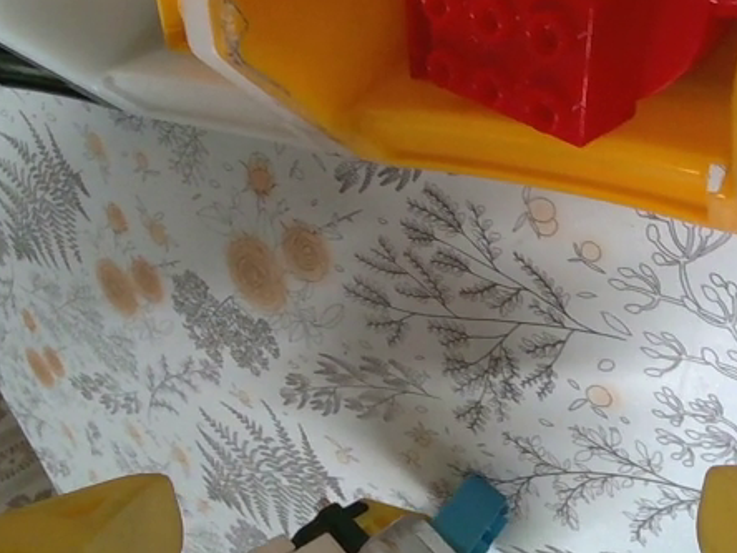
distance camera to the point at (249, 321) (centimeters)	34
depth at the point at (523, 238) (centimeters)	21
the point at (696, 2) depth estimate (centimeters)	12
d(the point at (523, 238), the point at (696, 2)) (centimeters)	10
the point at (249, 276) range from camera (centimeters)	33
